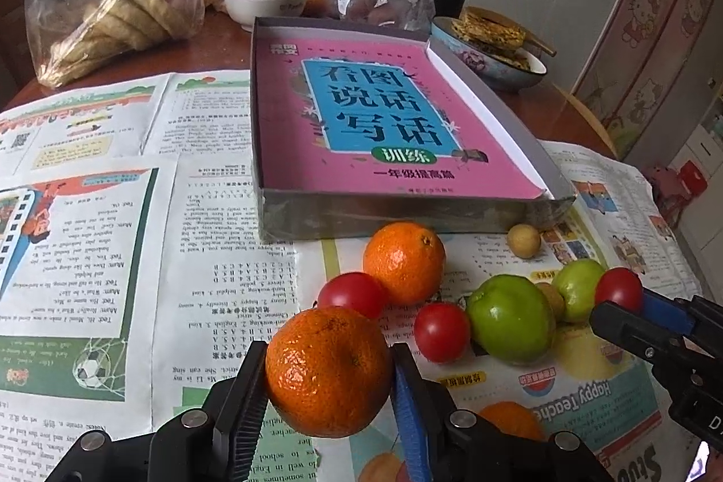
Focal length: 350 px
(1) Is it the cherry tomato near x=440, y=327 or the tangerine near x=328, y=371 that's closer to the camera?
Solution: The tangerine.
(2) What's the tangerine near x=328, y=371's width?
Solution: Approx. 38 mm.
